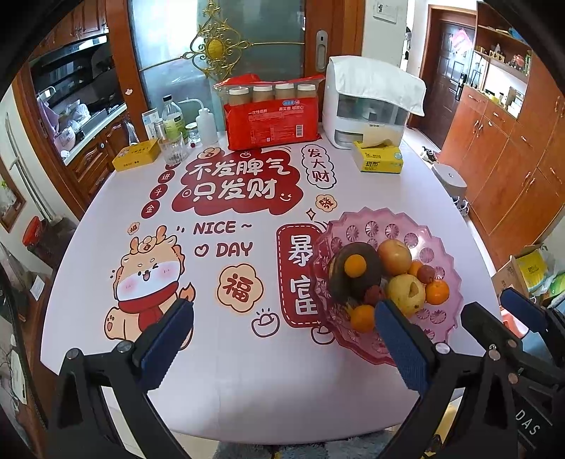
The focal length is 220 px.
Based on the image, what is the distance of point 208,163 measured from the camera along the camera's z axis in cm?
59.1

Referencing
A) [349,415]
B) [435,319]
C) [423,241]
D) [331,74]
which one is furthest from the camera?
[331,74]

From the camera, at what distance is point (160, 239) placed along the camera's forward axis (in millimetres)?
426

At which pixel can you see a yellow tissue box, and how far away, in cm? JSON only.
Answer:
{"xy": [380, 157], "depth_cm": 52.2}

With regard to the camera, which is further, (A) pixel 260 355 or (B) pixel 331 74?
(B) pixel 331 74

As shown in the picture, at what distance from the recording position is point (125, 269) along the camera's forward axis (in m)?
0.380

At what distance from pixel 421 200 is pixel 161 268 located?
2.134 ft

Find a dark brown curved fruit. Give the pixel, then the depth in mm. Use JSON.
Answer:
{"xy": [357, 275], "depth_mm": 298}

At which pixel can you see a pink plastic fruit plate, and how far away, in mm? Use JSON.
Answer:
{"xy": [441, 254], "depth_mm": 322}

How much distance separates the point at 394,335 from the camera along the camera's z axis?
0.085 m

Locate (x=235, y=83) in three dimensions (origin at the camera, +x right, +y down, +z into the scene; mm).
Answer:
(-128, -431, 478)

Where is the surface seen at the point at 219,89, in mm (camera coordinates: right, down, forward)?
(-170, -413, 474)

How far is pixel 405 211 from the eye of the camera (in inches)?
18.44

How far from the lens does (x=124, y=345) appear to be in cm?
6.4

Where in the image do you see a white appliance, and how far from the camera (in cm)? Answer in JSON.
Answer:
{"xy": [367, 106], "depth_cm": 50.6}

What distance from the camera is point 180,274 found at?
1.237 feet

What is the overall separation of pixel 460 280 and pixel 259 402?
0.381m

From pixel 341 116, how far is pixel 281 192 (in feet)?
0.966

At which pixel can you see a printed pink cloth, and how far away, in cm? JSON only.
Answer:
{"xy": [219, 233], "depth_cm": 43.4}

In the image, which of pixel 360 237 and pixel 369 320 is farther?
pixel 360 237

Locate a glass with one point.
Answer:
[174,144]

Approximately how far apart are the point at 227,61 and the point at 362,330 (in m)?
0.827

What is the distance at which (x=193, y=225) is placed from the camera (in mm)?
449
